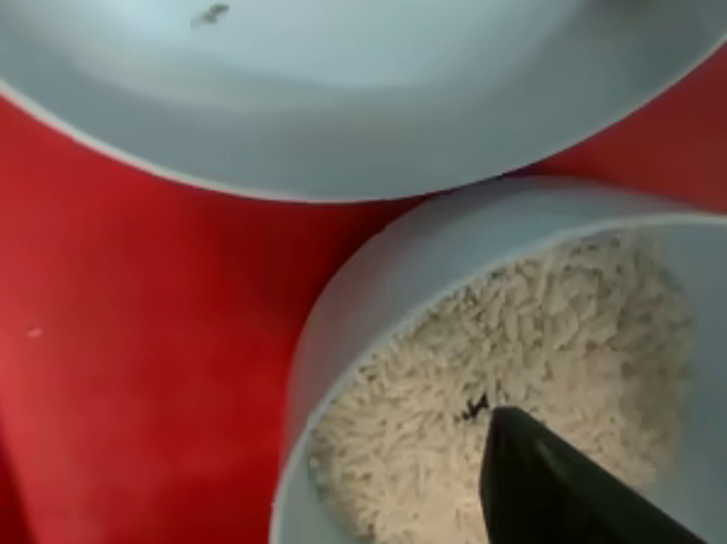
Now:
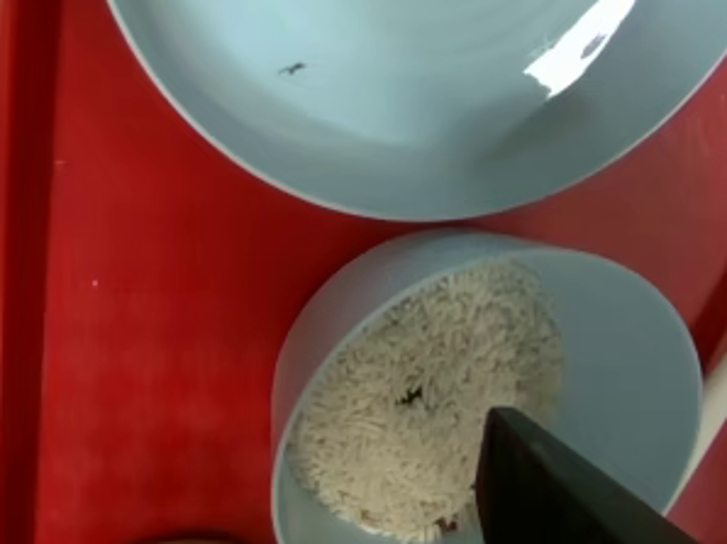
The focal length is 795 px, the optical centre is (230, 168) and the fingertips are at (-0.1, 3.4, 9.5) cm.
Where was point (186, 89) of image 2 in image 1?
[57, 78]
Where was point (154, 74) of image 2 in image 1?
out of view
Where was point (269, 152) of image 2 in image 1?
[196, 142]
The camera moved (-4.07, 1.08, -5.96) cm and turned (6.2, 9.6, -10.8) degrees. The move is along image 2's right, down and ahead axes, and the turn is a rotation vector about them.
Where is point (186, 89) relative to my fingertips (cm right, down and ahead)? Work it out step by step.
In image 1: (57, 78)
Lens distortion: small
Without the rotation = (57, 78) rotated by (-6.2, -9.6, 10.8) degrees = (-73, 117)
Parallax in x = -73 - 186 = -259 px
Pixels from centre = -73 - 230 = -303 px
Depth = (focal length * move right - pixels from centre * move ahead) / parallax = (795 * (-4.07) - (-303) * (-5.96)) / (-259) = (-3235.65 - 1805.88) / (-259) = -5041.53 / (-259) = 19.5 cm
Right of the camera = (x - centre x) * depth / focal length = (186 - 230) * 19.5 / 795 = -1.1 cm
Down from the camera = (y - centre y) * depth / focal length = (89 - 168) * 19.5 / 795 = -1.9 cm
Offset = (right, down, depth) - fingertips = (-1.1, -1.9, 19.5) - (-0.1, 3.4, 9.5) = (-1.0, -5.3, 10.0) cm
If I closed now, would that point be between the fingertips? no
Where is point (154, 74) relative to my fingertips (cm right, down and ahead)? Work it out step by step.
In image 1: out of view, so can't triangulate
Depth ≈ 18.5 cm
Right of the camera = (x - centre x) * depth / focal length = (154 - 230) * 18.5 / 795 = -1.8 cm
Down from the camera = (y - centre y) * depth / focal length = (74 - 168) * 18.5 / 795 = -2.2 cm
Offset = (right, down, depth) - fingertips = (-1.8, -2.2, 18.5) - (-0.1, 3.4, 9.5) = (-1.7, -5.6, 9.0) cm
If I closed now, would that point be between the fingertips? no
